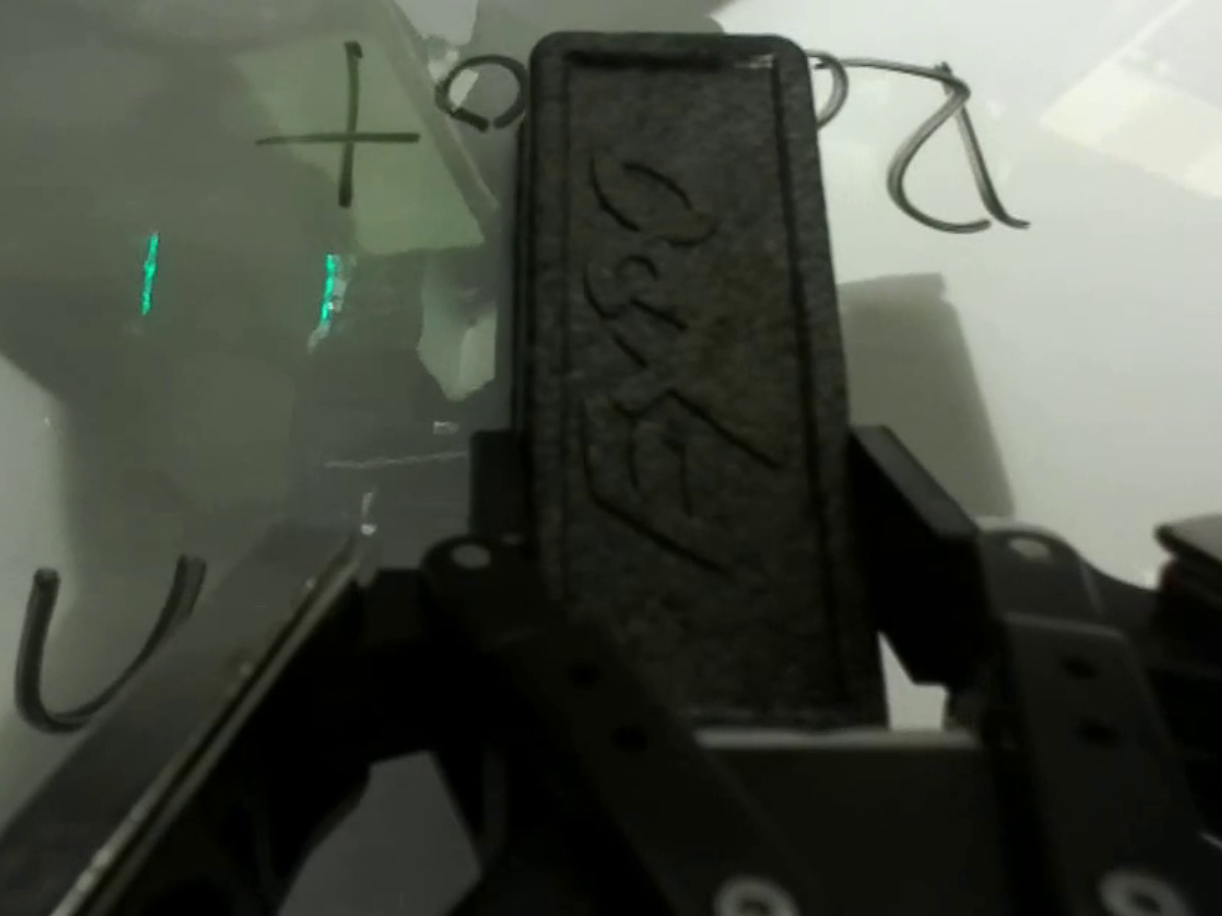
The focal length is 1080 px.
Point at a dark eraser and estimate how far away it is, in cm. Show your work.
Location: (681, 377)
Edges: (514, 402), (843, 363)
Apparent size = √((843 − 514)² + (402 − 363)²) = 331 px
Actual size ≈ 4.8 cm
Distance = focal length × actual size / apparent size = 1080 × 4.8 / 331 = 15.7 cm
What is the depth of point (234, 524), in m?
0.191
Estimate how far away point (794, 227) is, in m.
0.165
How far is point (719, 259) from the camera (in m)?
0.165
